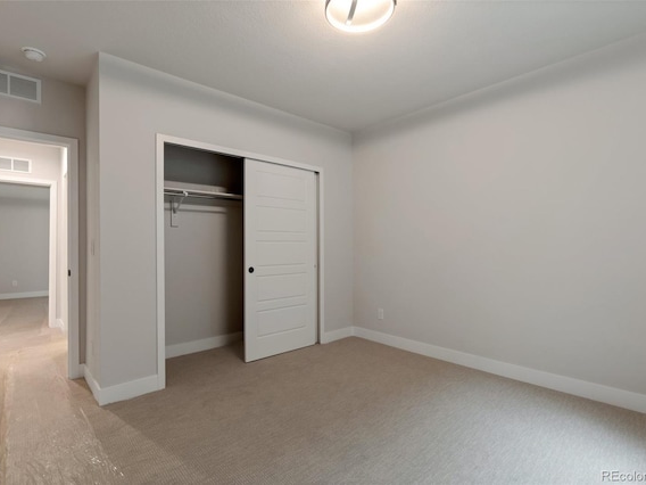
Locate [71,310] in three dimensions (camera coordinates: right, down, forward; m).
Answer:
(-2.34, 0.63, 2.96)

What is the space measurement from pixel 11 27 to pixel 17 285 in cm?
810

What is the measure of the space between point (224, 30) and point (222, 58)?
14.3 inches

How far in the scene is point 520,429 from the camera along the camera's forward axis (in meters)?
2.19

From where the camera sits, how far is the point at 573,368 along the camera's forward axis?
2731mm

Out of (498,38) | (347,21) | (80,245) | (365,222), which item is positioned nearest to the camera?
(347,21)

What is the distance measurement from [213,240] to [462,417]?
9.97 ft

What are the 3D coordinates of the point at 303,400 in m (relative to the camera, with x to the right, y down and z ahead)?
(-0.16, 1.23, 2.56)

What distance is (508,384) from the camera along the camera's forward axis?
291 cm

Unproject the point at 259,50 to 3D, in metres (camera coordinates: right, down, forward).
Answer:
(-0.49, -1.47, 2.50)

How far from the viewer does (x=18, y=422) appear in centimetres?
216

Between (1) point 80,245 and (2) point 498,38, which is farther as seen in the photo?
(1) point 80,245

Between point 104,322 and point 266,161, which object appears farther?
point 266,161

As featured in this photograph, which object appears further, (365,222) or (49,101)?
(365,222)

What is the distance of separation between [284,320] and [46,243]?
805 centimetres

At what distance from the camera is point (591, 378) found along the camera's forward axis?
265 cm

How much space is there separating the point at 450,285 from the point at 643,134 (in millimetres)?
1859

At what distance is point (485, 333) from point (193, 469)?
2722mm

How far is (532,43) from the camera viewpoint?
2495 millimetres

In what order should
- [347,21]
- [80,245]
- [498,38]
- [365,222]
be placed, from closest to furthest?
[347,21] < [498,38] < [80,245] < [365,222]

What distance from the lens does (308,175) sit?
3.99m

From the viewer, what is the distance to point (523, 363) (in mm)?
2994

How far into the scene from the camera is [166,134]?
2809 millimetres
